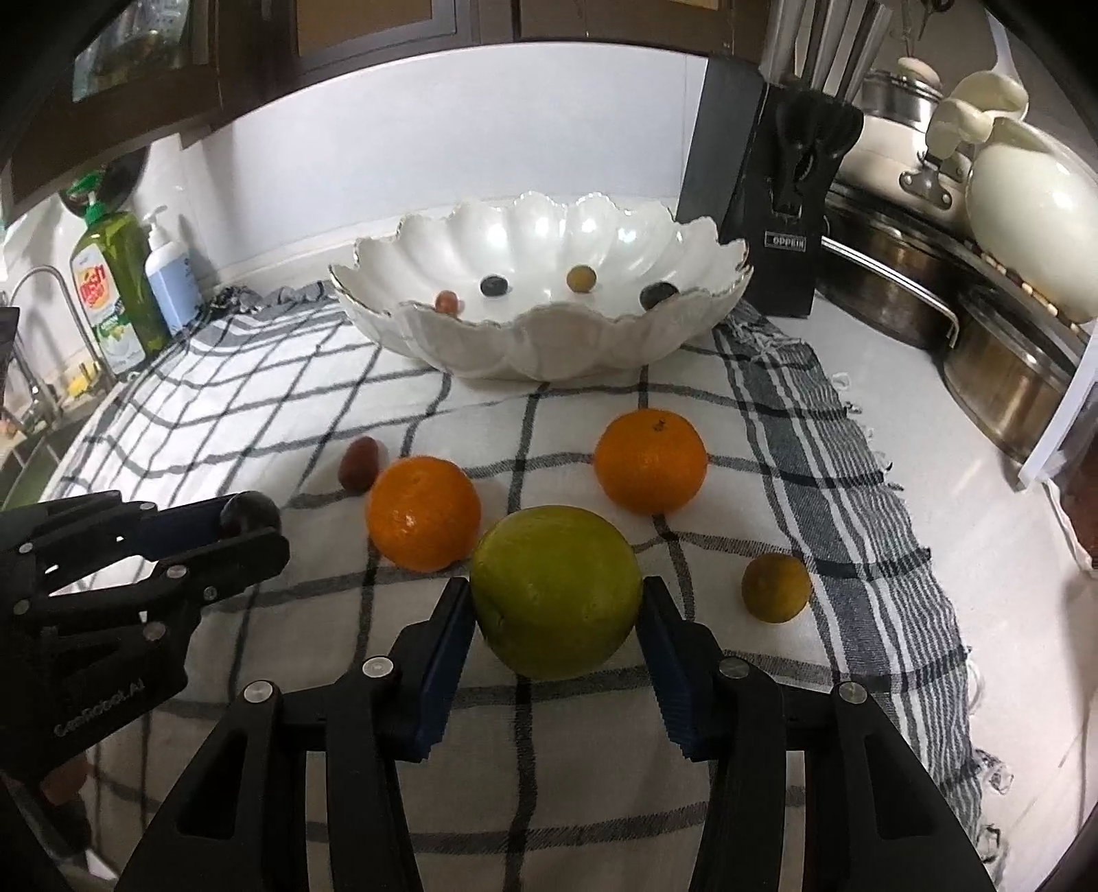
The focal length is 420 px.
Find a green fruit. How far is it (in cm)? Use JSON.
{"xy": [554, 577], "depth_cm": 9.9}
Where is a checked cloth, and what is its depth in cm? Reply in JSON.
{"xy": [550, 785], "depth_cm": 10.4}
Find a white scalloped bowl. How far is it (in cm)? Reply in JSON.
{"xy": [543, 333], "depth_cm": 16.9}
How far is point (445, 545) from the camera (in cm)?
14.4
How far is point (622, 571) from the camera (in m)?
0.101
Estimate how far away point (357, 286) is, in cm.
24.4
